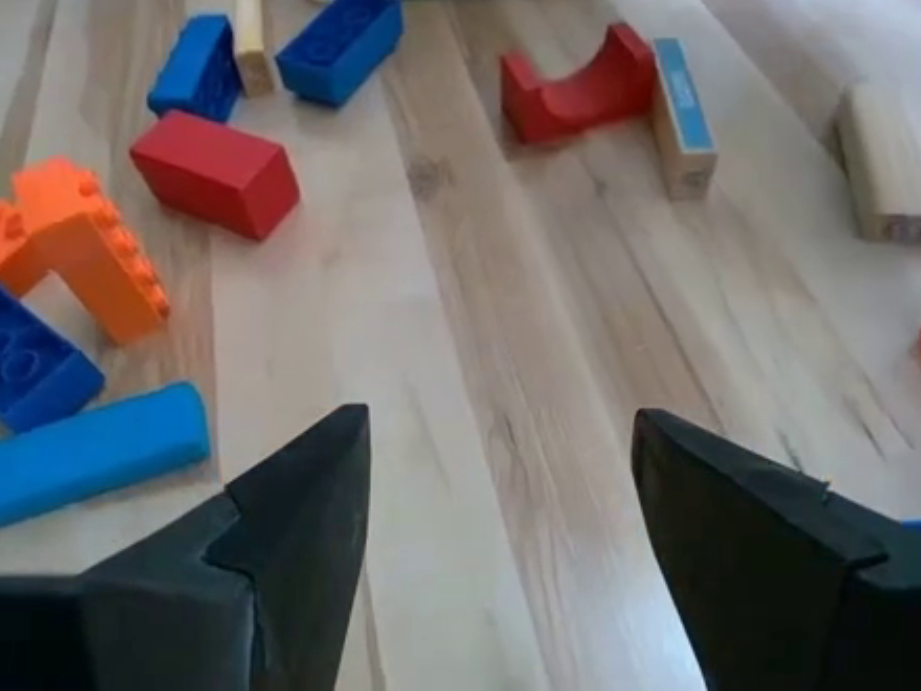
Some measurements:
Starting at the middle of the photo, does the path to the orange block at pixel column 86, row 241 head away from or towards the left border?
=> towards
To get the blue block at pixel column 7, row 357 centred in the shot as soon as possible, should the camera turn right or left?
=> left
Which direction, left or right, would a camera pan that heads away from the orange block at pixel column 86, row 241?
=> right
